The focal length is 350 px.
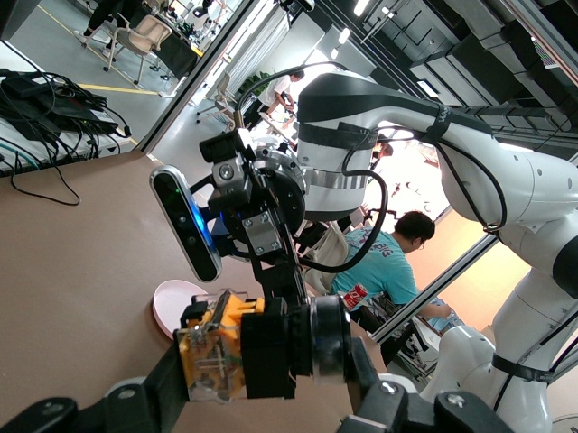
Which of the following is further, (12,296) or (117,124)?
(117,124)

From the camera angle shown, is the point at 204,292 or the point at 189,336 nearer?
the point at 189,336

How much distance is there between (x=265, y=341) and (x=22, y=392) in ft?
1.626

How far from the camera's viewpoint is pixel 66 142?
0.975m

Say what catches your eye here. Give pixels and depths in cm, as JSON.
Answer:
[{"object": "orange switch", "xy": [210, 353], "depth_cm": 13.1}]

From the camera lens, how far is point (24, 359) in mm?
479

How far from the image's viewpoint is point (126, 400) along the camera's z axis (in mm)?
107

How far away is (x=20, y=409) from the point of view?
433 millimetres

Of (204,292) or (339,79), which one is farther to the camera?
(204,292)

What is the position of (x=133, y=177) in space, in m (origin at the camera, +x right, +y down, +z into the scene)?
(-0.506, -0.138, 1.114)

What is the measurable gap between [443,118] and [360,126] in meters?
0.103

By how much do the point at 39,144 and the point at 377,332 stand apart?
1.414 metres

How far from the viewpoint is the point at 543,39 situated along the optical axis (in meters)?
1.094

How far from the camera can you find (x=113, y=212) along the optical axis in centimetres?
89.0

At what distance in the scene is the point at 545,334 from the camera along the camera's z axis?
22.76 inches

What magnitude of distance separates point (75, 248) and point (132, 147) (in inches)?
29.67

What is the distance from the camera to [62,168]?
2.894 feet

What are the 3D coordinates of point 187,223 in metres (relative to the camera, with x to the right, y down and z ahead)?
(-0.088, 0.002, 0.296)
